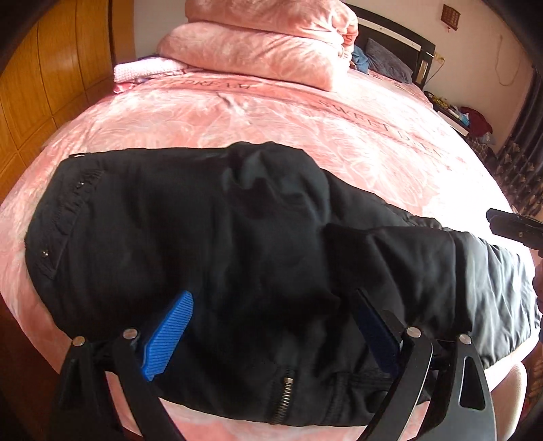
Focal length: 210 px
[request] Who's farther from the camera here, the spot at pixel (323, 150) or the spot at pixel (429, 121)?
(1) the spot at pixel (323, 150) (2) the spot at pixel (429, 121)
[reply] 2
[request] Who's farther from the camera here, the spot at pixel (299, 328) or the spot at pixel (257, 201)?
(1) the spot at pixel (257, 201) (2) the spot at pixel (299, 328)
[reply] 1
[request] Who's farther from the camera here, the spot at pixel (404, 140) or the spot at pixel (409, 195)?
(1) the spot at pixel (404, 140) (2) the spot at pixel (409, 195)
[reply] 1
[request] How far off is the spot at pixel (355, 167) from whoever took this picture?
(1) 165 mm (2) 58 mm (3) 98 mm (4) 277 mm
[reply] 4
